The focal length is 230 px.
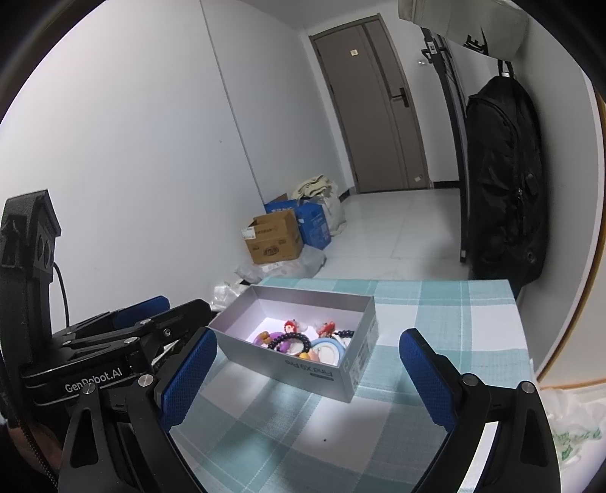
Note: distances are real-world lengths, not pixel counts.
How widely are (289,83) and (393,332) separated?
2.087 metres

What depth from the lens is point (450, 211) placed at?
4.941ft

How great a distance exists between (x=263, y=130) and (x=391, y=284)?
143.5cm

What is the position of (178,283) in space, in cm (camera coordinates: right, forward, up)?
(-59.9, 95.2, -9.4)

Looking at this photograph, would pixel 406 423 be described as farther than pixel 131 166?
No

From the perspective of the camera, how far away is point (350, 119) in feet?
6.887

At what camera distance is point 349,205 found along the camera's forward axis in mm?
2210

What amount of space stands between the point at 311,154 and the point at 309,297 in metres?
1.874

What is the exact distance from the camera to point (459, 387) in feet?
0.197

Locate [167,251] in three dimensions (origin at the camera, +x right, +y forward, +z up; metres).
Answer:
(-0.627, 0.897, 0.050)

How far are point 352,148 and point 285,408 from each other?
2.547 meters

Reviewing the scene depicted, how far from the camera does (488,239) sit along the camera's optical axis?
36.0 centimetres

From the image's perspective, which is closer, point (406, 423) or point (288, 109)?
point (406, 423)

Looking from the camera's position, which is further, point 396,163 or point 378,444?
point 396,163

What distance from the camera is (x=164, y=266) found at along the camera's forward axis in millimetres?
888

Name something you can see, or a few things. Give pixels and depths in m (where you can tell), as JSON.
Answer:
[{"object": "dark bead bracelet", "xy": [288, 339]}, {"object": "open grey box", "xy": [337, 374], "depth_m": 0.172}, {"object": "pale blue bangle", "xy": [328, 347]}]

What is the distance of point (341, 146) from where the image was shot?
89.98 inches

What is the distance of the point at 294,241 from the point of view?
1.185 m
